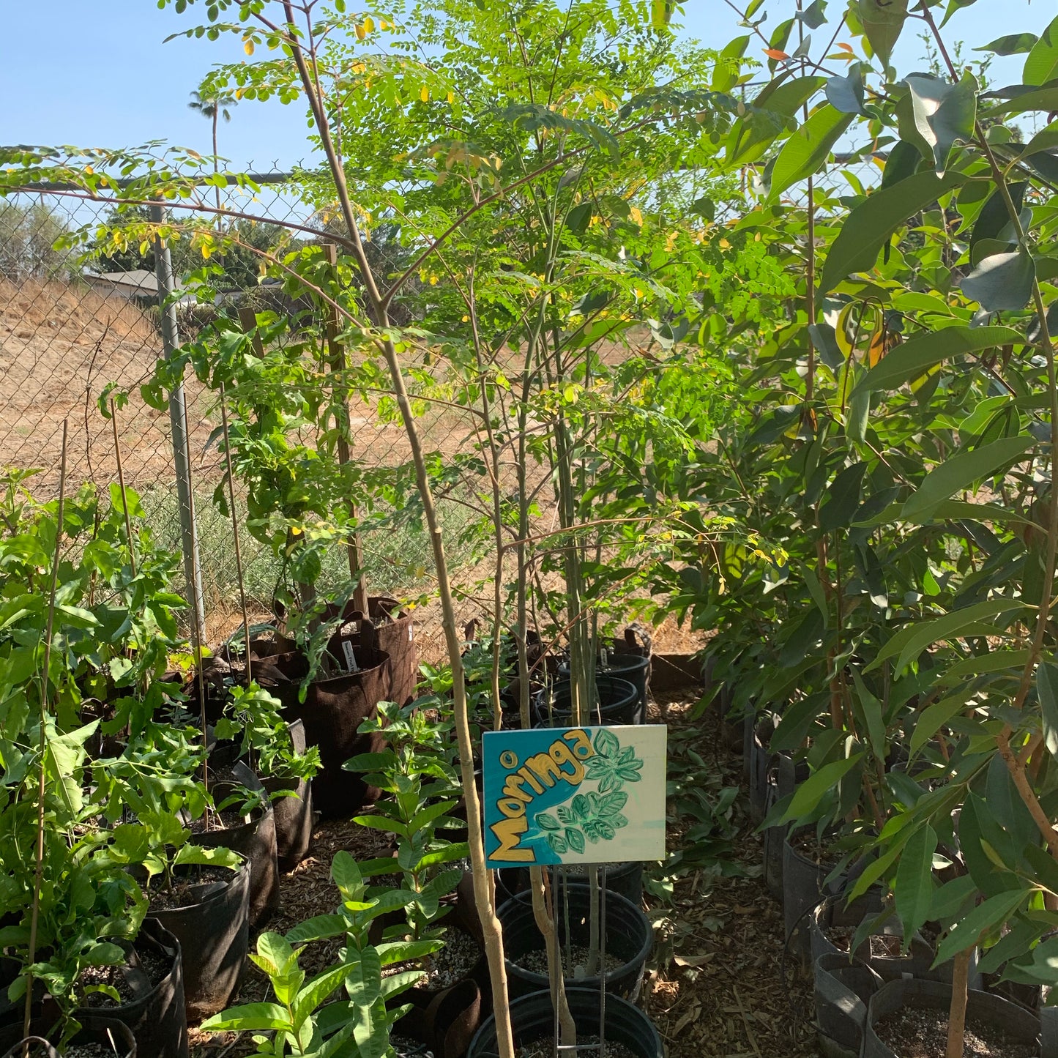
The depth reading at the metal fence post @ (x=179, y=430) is 4.95 metres.
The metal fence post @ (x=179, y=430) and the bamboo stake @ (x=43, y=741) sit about 2.31 metres from each other.
